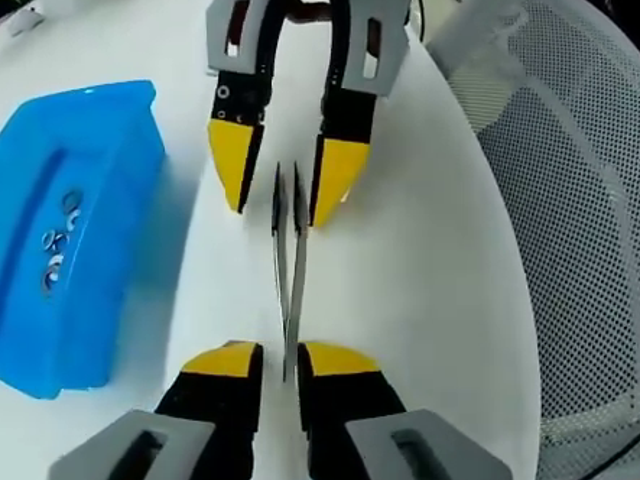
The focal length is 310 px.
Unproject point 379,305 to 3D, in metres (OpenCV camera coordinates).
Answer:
(0.030, 0.033, 0.149)

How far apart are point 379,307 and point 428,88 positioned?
0.203m

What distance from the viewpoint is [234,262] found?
5.89 inches

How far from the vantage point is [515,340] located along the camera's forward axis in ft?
0.479

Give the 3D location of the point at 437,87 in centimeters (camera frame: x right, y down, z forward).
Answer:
(11.3, -13.6, 24.3)

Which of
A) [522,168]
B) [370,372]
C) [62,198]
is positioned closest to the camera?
[370,372]

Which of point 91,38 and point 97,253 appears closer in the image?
point 97,253

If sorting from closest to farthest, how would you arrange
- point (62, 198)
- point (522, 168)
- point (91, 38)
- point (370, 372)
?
point (370, 372), point (62, 198), point (522, 168), point (91, 38)

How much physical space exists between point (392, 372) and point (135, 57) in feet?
1.140

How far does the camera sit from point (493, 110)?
25.6cm

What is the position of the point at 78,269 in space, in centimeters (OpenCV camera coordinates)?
(-9.0, 1.4, 8.9)

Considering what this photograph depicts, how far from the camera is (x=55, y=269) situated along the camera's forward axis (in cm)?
12.4

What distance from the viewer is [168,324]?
130mm

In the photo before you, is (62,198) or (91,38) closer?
(62,198)

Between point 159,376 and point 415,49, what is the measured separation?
36.0 cm

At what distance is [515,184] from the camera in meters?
0.236

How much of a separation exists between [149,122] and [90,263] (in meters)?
0.087

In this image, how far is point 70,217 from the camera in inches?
5.56

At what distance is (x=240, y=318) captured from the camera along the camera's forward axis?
0.451 ft

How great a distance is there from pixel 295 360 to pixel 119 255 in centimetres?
9.7

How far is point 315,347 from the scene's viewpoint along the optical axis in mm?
108

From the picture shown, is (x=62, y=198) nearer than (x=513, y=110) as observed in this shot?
Yes

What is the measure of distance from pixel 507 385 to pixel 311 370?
0.123 meters
